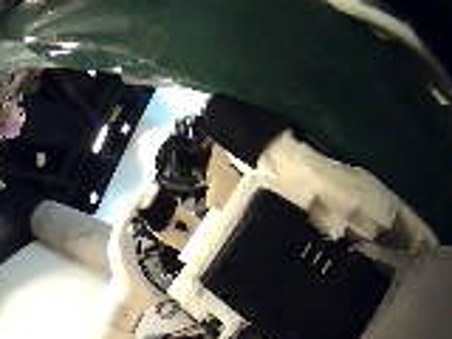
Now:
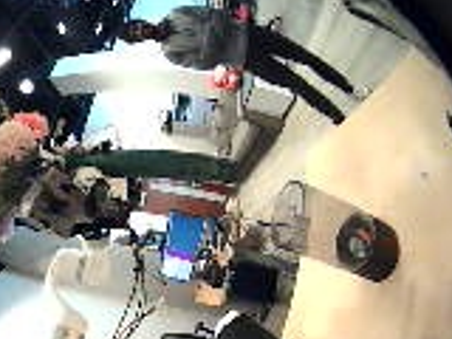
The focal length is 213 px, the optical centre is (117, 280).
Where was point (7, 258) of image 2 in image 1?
[39, 230]
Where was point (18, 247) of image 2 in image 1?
[53, 222]
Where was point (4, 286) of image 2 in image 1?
[31, 258]
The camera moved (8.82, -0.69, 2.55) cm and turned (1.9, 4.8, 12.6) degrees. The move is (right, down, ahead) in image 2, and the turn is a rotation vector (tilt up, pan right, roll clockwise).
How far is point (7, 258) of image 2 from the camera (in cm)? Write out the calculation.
In image 1: (39, 230)
Lens distortion: too large to triangulate
Depth ≈ 270.5 cm
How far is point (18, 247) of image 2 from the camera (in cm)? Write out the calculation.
In image 1: (53, 222)
Lens distortion: too large to triangulate
Depth ≈ 258.4 cm
